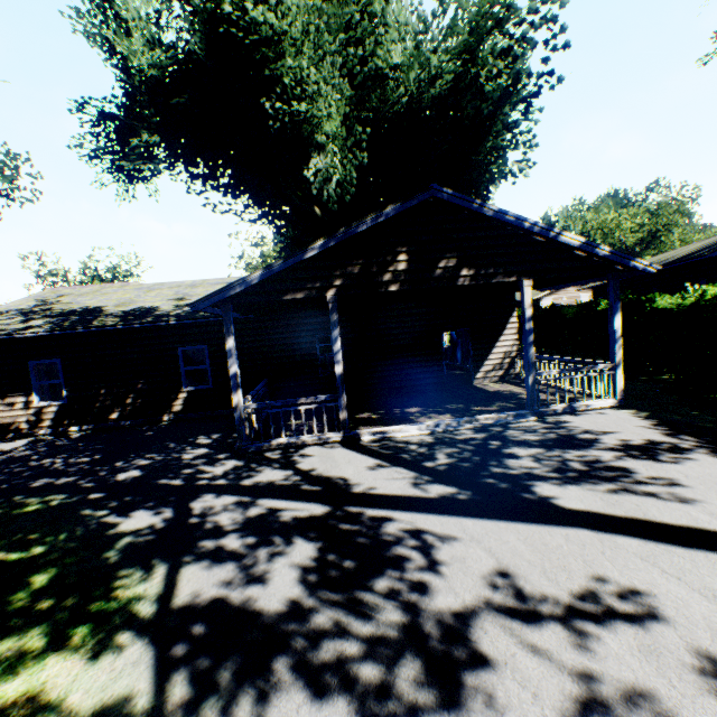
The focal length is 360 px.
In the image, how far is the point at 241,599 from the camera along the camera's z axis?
3.84m

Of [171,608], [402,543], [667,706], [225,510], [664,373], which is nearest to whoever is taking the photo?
[667,706]

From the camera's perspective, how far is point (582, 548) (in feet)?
13.7

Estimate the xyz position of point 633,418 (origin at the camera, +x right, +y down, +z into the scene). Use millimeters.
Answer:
(6647, 1449, 8664)

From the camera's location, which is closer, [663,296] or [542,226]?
[542,226]

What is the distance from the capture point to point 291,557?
450 centimetres

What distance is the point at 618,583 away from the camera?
11.8ft

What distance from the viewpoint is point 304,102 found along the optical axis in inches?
613

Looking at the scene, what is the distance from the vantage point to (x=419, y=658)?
2988mm

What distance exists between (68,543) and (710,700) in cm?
730

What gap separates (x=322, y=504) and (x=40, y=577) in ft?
12.1

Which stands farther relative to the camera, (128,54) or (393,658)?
(128,54)

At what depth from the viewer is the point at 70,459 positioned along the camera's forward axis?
9.53 m

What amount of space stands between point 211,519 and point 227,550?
3.48ft

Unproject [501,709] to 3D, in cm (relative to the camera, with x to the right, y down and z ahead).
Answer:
(101, 249, 254)

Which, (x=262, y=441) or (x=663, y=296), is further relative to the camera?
(x=663, y=296)

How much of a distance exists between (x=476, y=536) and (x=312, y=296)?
609cm

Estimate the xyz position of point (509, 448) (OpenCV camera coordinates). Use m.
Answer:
(3.13, 1.88, 7.46)

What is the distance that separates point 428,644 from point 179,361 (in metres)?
12.5

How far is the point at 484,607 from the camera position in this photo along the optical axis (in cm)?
344

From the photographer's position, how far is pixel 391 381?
46.2ft

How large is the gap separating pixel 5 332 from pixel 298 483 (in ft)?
38.0

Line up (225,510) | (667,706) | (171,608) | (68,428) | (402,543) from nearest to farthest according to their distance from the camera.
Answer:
(667,706)
(171,608)
(402,543)
(225,510)
(68,428)
